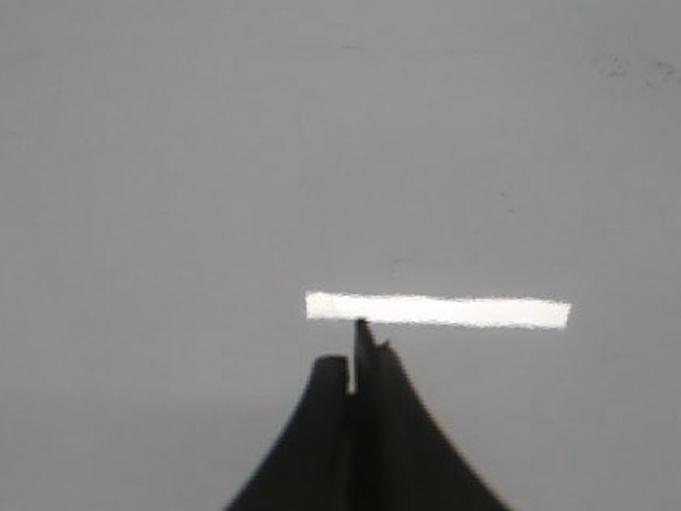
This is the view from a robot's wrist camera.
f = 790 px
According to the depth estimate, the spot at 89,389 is 34.1 cm from the camera.
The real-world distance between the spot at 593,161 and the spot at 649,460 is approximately 12.5 cm.
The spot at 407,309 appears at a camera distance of 34.0 cm.
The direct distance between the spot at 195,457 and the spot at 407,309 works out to 10.7 cm.
